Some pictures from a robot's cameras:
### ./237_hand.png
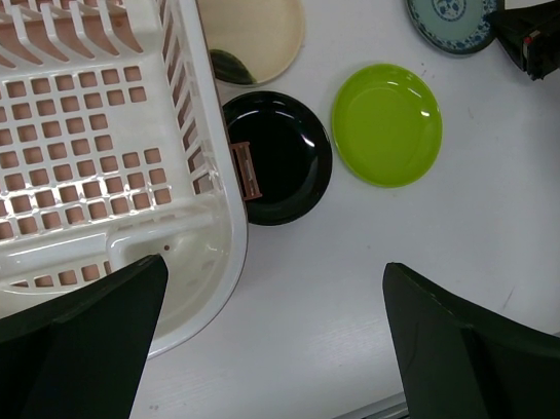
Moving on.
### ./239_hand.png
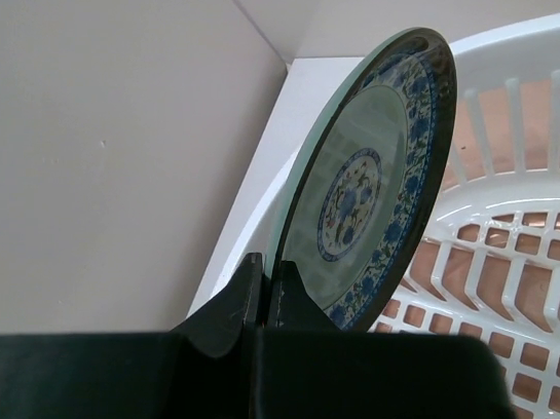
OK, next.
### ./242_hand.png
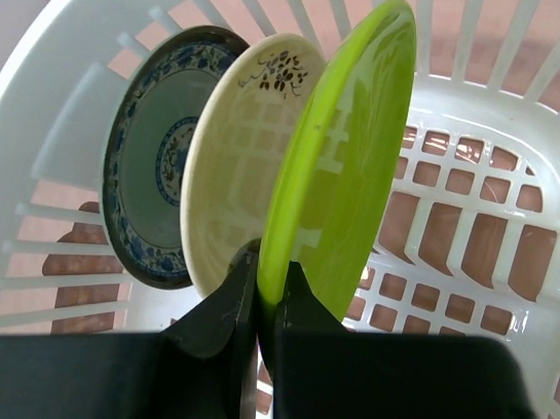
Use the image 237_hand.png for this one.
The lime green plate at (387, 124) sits fifty centimetres from the camera.
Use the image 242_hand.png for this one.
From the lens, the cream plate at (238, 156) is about twenty centimetres away.
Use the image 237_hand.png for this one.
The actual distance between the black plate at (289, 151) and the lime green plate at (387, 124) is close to thirteen centimetres.
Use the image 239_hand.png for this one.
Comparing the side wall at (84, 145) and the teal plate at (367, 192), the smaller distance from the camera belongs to the teal plate.
